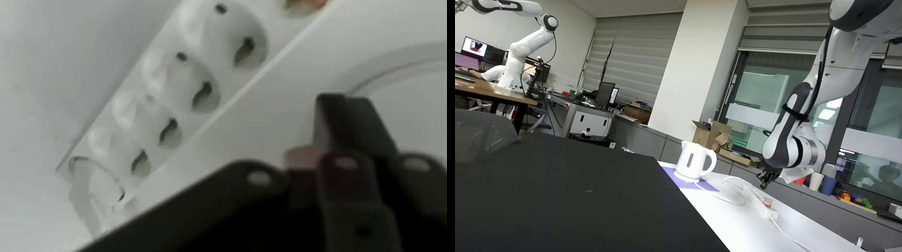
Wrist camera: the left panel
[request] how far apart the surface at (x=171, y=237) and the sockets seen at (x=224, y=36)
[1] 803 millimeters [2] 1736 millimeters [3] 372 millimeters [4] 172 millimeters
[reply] 4
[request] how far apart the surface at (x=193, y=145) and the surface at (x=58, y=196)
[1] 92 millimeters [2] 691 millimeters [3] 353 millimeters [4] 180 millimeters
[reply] 4
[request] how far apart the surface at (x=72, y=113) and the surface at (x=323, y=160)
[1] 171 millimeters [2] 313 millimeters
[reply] 2
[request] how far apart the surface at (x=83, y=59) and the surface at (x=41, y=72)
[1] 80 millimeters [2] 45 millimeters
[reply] 2
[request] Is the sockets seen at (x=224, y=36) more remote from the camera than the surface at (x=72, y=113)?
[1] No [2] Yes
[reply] 1
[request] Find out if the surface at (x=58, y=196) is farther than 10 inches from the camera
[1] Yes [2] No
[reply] 1
